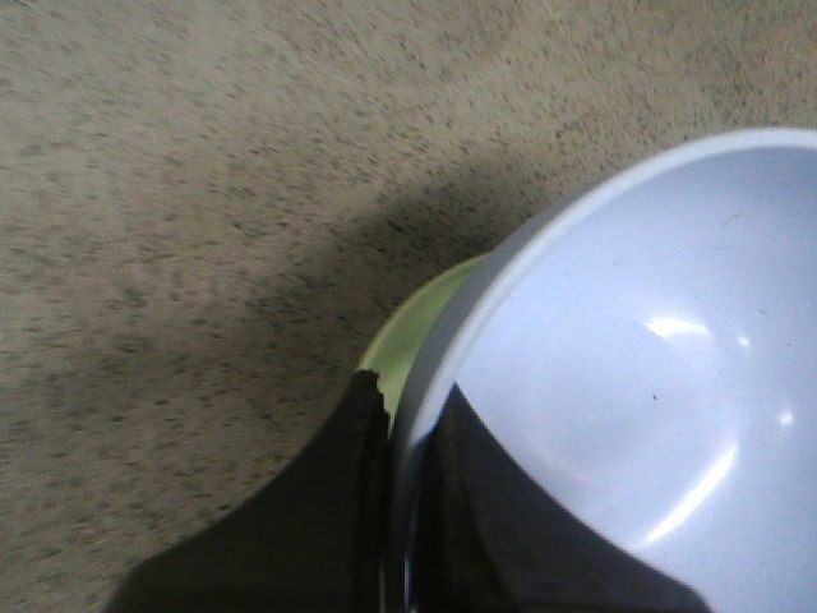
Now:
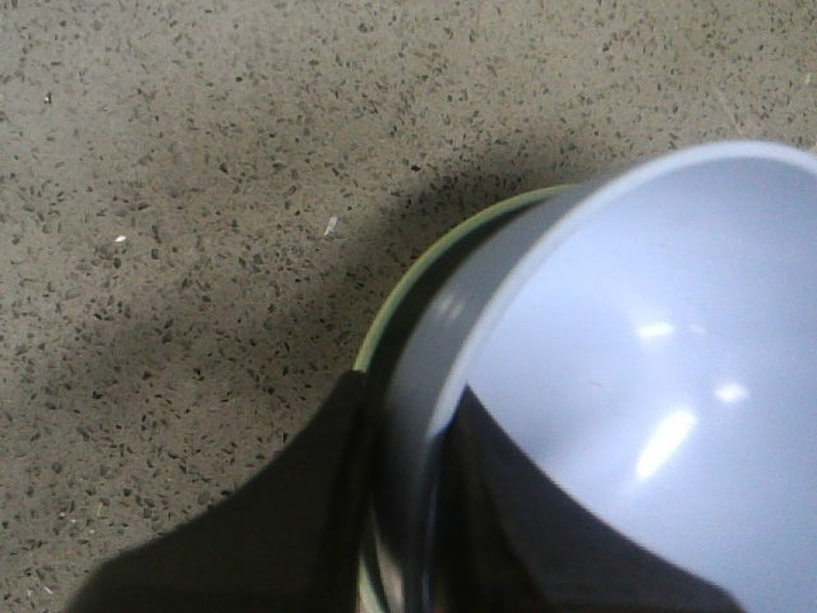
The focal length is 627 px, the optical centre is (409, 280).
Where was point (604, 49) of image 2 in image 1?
[555, 135]
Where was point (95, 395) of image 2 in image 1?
[112, 418]
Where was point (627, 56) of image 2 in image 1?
[574, 142]
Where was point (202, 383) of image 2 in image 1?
[209, 410]
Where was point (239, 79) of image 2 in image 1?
[249, 149]
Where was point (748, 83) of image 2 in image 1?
hidden
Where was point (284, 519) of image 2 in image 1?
on the gripper
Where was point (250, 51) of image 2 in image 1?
[260, 126]
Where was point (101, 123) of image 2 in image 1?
[130, 181]
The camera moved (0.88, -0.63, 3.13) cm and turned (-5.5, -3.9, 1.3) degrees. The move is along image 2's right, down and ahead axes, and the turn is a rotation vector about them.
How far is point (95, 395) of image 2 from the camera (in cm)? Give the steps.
Same point in image 1: (112, 418)
Lens distortion: small
With the camera's turn undone = (112, 418) rotated by (5.5, 3.9, -1.3) degrees = (169, 359)
Shift in x = 169 − 95 = 74 px
Pixels from centre = 169 − 409 = -240 px
Depth = (focal length × move right − pixels from centre × move ahead) / shift = (627 × 0.88 − (-240) × 3.13) / 74 = (551.76 − (-751.2)) / 74 = 1302.96 / 74 = 17.6 cm
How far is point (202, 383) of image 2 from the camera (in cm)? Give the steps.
Same point in image 1: (209, 410)
Lens distortion: small
With the camera's turn undone = (209, 410) rotated by (5.5, 3.9, -1.3) degrees = (260, 350)
Shift in x = 260 − 202 = 58 px
Pixels from centre = 260 − 409 = -149 px
Depth = (focal length × move right − pixels from centre × move ahead) / shift = (627 × 0.88 − (-149) × 3.13) / 58 = (551.76 − (-466.37)) / 58 = 1018.13 / 58 = 17.6 cm
